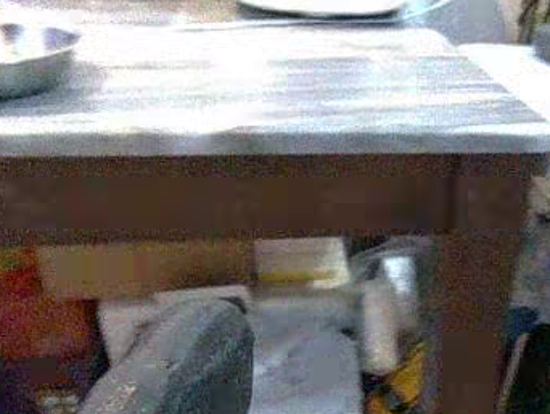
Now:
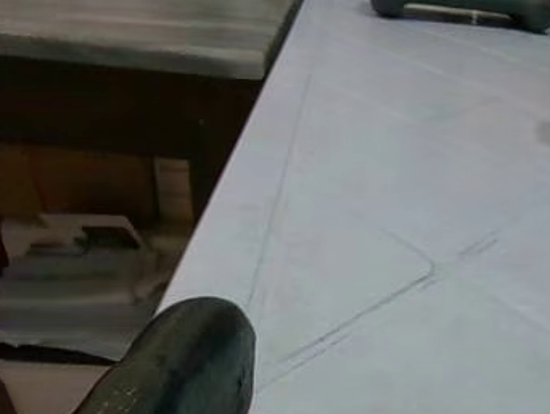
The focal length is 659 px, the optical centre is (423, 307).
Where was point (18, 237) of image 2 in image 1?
[119, 318]
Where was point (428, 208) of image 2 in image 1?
out of view
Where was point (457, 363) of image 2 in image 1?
out of view
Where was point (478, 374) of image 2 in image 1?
out of view
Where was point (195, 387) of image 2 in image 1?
on the gripper
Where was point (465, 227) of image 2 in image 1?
out of view
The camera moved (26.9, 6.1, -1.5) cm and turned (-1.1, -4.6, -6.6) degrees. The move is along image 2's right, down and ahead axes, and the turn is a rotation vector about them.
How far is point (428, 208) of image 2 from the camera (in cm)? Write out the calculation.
In image 1: out of view, so can't triangulate
Depth ≈ 30.2 cm
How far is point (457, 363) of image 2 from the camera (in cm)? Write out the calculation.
In image 1: out of view, so can't triangulate
Depth ≈ 21.1 cm
